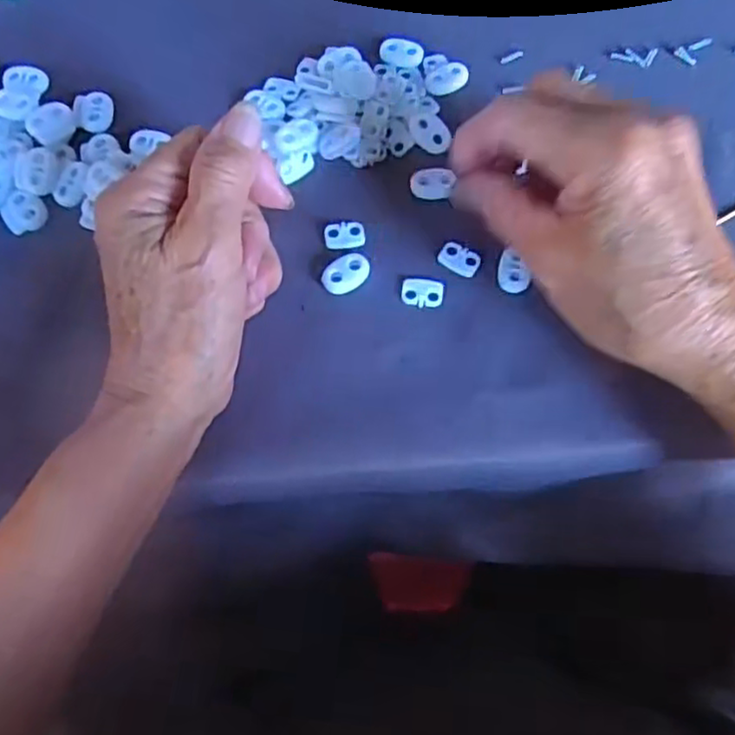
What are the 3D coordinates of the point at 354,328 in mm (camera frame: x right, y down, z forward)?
(-6, -18, 311)

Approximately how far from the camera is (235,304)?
0.256 meters

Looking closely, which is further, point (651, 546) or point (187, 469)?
point (651, 546)

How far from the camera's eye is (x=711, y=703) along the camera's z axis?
1.138 feet

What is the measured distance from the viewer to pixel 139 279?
0.244m

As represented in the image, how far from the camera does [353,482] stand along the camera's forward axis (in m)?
0.303

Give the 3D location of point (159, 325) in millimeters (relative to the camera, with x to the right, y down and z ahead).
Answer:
(-72, -15, 243)

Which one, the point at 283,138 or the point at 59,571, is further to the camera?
the point at 283,138

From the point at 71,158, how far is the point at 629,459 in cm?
29.7

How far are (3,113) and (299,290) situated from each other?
0.176 meters

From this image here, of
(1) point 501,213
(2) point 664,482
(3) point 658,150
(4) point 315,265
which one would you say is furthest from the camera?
(2) point 664,482

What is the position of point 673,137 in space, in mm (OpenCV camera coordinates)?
(102, -77, 233)

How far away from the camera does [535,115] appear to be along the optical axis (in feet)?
0.799

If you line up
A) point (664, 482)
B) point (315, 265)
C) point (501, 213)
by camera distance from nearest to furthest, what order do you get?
1. point (501, 213)
2. point (315, 265)
3. point (664, 482)

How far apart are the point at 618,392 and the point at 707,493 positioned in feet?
0.308

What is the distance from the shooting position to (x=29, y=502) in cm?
24.5

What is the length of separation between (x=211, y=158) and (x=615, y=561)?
285 millimetres

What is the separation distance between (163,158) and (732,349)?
0.213 meters

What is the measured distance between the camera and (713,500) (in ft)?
1.118

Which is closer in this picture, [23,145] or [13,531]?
[13,531]

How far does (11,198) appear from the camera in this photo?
0.331 meters

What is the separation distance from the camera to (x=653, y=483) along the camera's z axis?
13.98 inches

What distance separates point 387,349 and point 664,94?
19.5cm
